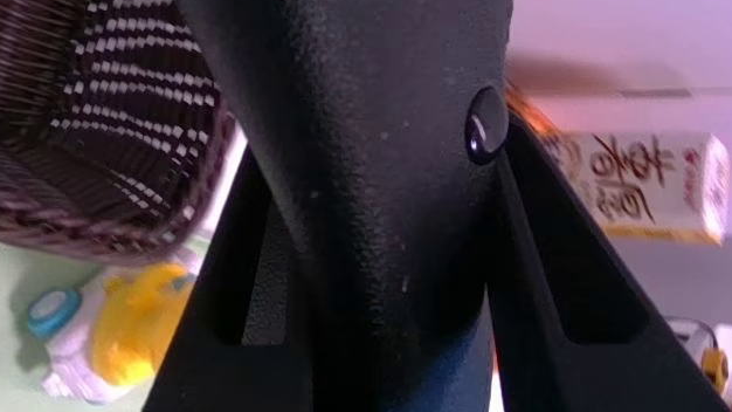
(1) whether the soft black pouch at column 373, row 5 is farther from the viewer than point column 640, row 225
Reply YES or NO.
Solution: NO.
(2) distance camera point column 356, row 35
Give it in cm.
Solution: Measured from the camera, point column 356, row 35 is 6.3 cm away.
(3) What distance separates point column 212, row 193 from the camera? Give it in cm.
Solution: The range from the camera to point column 212, row 193 is 30.4 cm.
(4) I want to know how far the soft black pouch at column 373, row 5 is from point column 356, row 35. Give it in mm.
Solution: The 3D distance between the soft black pouch at column 373, row 5 and point column 356, row 35 comes to 3 mm.
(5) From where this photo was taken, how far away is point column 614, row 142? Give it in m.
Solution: From where the picture was taken, point column 614, row 142 is about 0.471 m away.
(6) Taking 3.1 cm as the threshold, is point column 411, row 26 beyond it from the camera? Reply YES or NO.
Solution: YES.
